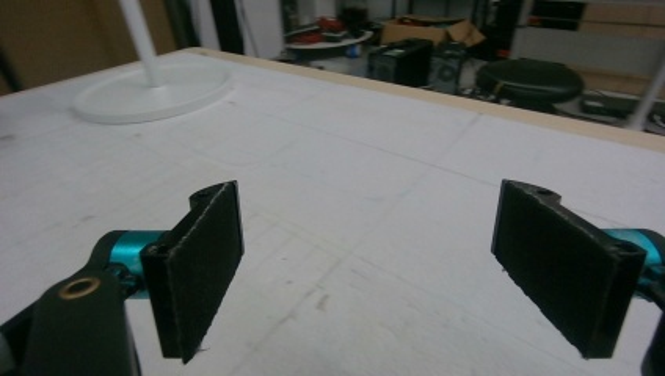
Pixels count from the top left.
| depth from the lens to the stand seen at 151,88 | 0.474 m |
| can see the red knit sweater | No |
